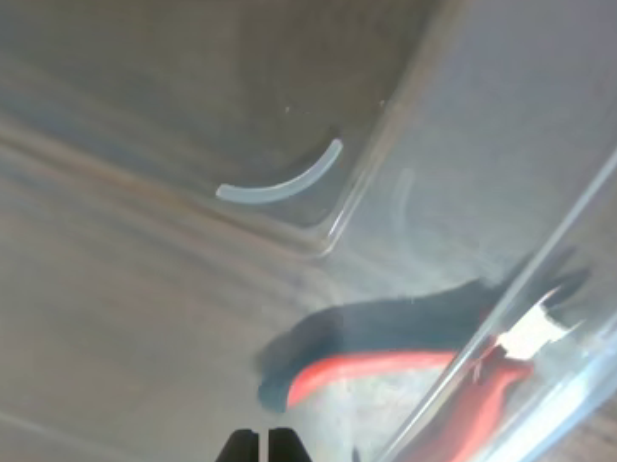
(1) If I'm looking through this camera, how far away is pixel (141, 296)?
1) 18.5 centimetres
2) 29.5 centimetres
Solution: 1
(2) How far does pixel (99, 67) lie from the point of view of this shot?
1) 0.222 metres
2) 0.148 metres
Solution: 2
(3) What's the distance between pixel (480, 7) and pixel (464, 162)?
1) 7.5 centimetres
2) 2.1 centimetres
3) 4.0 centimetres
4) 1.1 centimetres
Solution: 3
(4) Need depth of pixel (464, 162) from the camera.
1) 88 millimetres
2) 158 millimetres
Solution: 2
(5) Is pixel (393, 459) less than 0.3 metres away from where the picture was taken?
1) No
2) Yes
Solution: 2
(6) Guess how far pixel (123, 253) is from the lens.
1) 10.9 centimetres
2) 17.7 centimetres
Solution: 2
